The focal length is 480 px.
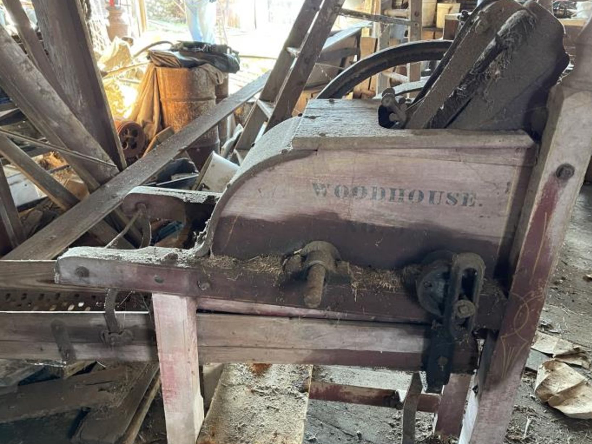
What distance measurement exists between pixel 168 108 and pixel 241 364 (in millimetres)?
3051

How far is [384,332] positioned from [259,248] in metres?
0.37

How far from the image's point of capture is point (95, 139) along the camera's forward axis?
2.75 meters

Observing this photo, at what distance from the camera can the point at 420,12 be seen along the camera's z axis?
3.12 meters

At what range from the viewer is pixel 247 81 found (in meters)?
8.11

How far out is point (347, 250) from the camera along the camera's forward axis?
110 cm

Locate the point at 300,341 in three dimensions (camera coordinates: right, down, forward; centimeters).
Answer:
(1, 31, 122)

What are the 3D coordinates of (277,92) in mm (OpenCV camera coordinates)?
(-116, -834, 3092)

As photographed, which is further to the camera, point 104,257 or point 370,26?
point 370,26

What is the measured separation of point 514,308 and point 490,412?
322 mm

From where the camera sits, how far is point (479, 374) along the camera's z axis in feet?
3.98

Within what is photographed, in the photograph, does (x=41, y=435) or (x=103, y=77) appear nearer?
(x=41, y=435)

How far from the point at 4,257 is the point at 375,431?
72.0 inches

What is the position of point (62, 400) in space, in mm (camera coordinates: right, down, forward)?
(-961, 734, 1991)

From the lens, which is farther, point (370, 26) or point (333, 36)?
point (370, 26)

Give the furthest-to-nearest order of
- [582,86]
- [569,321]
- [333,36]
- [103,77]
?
[103,77]
[333,36]
[569,321]
[582,86]

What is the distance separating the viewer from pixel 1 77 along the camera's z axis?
2252mm

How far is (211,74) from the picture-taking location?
13.9 feet

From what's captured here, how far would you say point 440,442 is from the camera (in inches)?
77.0

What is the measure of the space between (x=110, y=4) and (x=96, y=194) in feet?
23.1

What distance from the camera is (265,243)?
3.66 ft

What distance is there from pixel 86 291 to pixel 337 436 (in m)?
1.21

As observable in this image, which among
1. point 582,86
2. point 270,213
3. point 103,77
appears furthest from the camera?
point 103,77
